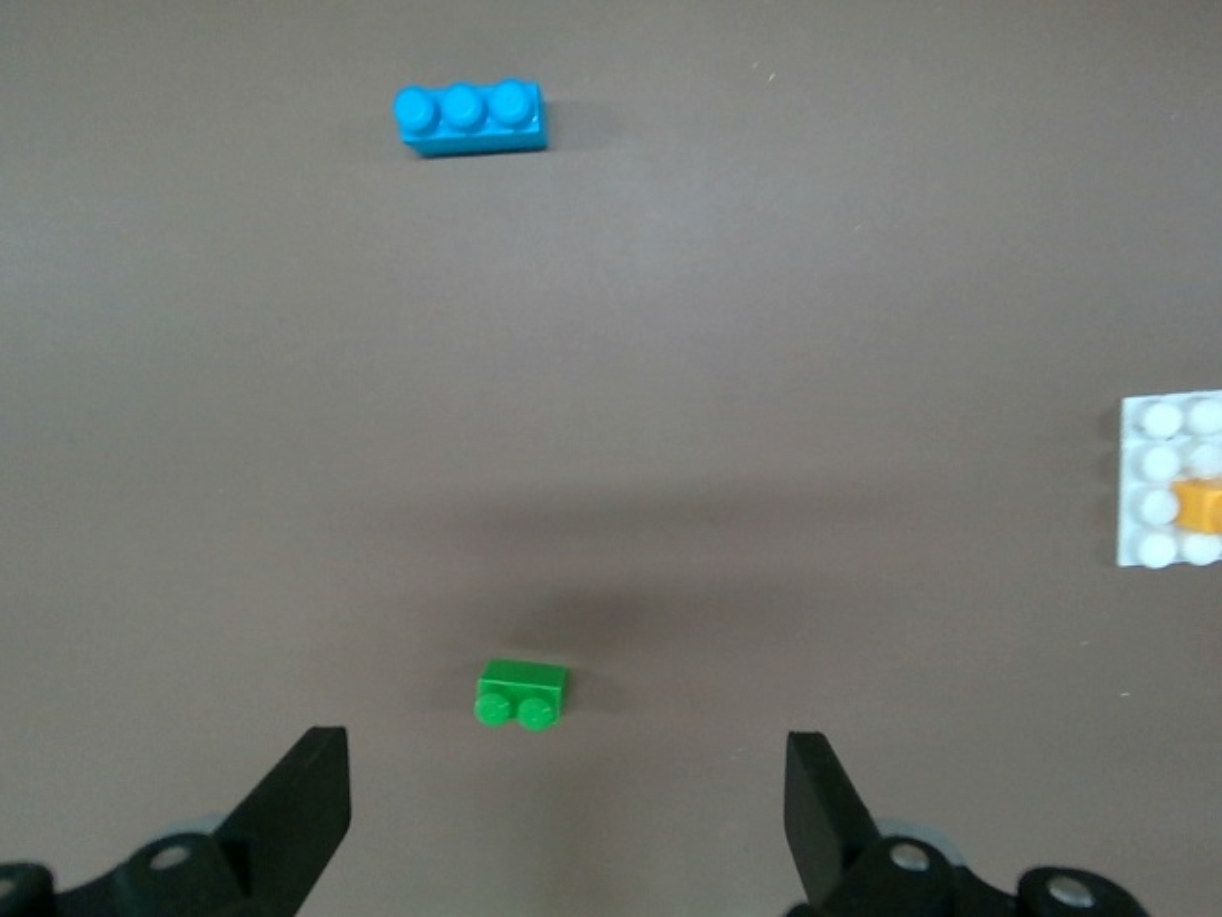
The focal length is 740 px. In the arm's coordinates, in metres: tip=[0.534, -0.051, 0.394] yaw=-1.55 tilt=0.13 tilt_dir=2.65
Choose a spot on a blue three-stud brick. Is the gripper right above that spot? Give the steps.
Blue three-stud brick: pixel (464, 119)
Spot straight below the gripper: (637, 442)
Error right in the image ~ -0.108 m
Error up in the image ~ 0.222 m
Image right, in the arm's axes = (cos(yaw), sin(yaw)) = (cos(-1.55), sin(-1.55)) = (0.021, -1.000)
Image up, in the arm's axes = (-sin(yaw), cos(yaw)) = (1.000, 0.021)
Move = error right * image right + error up * image up = -0.108 * (0.021, -1.000) + 0.222 * (1.000, 0.021) = (0.220, 0.113) m
Goal = tip + move = (0.534, -0.051) + (0.220, 0.113) = (0.754, 0.062) m
Distance to move = sqrt(0.220**2 + 0.113**2) = 0.247 m
Lined up (within 0.02 m)? 0.247 >= 0.02, so no
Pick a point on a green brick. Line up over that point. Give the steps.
Green brick: pixel (524, 692)
Spot straight below the gripper: (637, 442)
Error right in the image ~ -0.086 m
Error up in the image ~ -0.182 m
Image right, in the arm's axes = (cos(yaw), sin(yaw)) = (cos(-1.55), sin(-1.55)) = (0.021, -1.000)
Image up, in the arm's axes = (-sin(yaw), cos(yaw)) = (1.000, 0.021)
Move = error right * image right + error up * image up = -0.086 * (0.021, -1.000) + (-0.182) * (1.000, 0.021) = (-0.184, 0.082) m
Goal = tip + move = (0.534, -0.051) + (-0.184, 0.082) = (0.350, 0.031) m
Distance to move = sqrt((-0.184)**2 + 0.082**2) = 0.201 m
Lined up already (within 0.02 m)? 0.201 >= 0.02, so no
